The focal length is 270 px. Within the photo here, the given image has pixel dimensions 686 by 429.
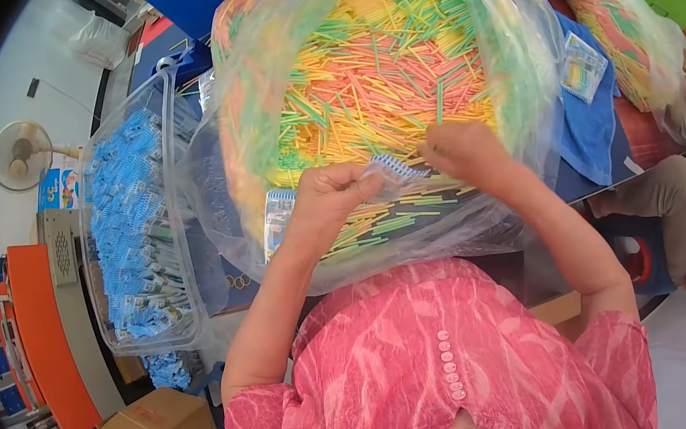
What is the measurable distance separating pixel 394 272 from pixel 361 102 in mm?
244

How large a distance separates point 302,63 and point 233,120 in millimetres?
127

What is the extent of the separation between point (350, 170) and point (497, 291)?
23.4 cm

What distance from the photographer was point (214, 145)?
0.342 metres

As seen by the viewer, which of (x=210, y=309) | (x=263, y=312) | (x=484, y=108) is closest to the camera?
(x=263, y=312)

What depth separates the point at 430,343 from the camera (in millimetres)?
227

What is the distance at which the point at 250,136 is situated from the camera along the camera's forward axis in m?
0.354

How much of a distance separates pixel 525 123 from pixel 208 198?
1.494 feet

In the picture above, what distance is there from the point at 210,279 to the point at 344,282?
249 millimetres

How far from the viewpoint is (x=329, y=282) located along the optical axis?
1.172 ft

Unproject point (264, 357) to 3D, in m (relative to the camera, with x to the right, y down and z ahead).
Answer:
(-0.094, 0.161, 0.270)

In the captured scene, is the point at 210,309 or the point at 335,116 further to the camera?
the point at 210,309

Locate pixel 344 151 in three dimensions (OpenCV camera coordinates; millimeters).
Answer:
(1, -91, 387)

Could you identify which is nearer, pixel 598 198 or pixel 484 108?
pixel 484 108

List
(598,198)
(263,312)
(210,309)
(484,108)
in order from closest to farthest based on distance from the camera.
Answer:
(263,312) → (484,108) → (210,309) → (598,198)

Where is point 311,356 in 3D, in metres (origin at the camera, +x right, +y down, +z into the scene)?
(-0.036, 0.148, 0.256)

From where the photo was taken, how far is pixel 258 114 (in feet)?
1.116

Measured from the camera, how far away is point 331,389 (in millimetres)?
192

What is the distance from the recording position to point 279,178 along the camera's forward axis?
14.92 inches

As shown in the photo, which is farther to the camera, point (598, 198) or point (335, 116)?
point (598, 198)

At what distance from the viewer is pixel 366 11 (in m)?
0.336

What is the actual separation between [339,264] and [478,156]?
0.219 m

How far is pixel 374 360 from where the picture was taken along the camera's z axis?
216 millimetres
